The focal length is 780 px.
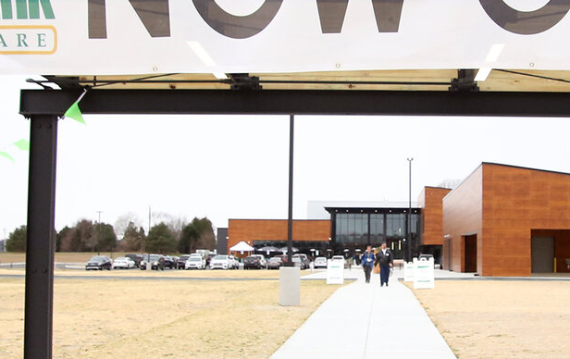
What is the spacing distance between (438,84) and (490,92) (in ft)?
1.69

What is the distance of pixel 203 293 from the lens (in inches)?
1195

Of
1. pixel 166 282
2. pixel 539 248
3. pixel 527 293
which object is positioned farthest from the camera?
pixel 539 248

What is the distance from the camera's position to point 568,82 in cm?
662

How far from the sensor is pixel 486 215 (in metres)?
49.4

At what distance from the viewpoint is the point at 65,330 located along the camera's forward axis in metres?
16.3

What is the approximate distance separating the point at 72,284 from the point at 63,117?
31.2m

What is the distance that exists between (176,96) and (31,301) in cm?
224

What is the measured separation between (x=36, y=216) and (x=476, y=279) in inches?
1539

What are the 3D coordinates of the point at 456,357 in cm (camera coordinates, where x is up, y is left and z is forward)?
(-266, -256, 1144)

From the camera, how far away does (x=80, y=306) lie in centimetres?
2313

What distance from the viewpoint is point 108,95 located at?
731cm

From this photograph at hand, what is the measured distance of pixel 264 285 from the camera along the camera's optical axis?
36.5 meters

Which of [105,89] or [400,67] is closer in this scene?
[400,67]

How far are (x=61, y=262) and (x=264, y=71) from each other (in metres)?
79.5

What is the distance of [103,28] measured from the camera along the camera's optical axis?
4390 millimetres

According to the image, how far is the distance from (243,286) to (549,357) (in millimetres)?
25183

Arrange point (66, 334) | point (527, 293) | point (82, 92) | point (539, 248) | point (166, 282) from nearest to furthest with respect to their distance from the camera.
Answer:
point (82, 92), point (66, 334), point (527, 293), point (166, 282), point (539, 248)

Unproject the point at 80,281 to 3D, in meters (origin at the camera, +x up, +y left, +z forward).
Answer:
(-5.15, 10.15, 39.87)

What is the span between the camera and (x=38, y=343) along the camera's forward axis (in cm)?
716

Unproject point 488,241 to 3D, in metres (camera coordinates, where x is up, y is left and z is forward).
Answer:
(-4.01, -13.02, 49.17)

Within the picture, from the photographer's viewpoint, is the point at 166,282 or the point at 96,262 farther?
the point at 96,262

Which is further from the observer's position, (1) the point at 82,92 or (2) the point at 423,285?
(2) the point at 423,285
